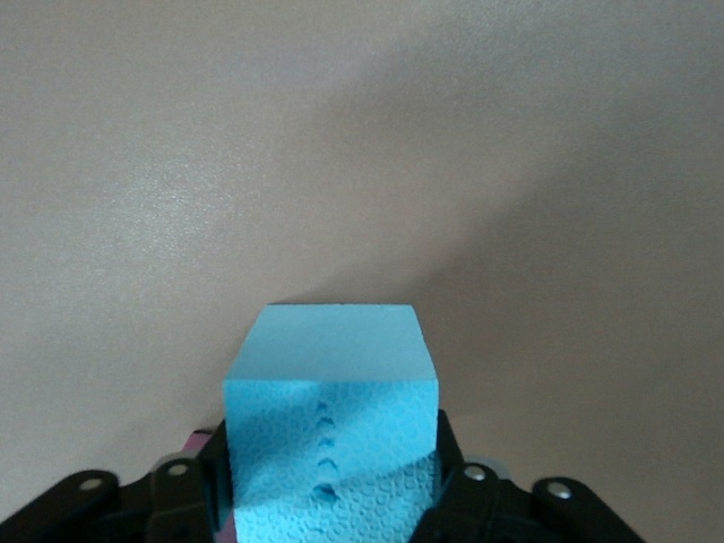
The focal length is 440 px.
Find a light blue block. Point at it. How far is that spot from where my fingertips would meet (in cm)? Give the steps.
Where the fingertips would meet: pixel (338, 442), depth ≈ 16.4 cm
Light blue block: pixel (330, 385), depth ≈ 12.1 cm
Forward = object depth - fingertip depth = 12.1 - 16.4 = -4.3 cm
Right of the fingertips ≈ 0.1 cm
Down from the fingertips ≈ -3.2 cm
Distance = √(forward² + right² + down²) = √((-4.3)² + 0.1² + (-3.2)²) = 5.4 cm
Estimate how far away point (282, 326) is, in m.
0.16
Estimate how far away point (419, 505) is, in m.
0.13
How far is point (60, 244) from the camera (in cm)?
16.8
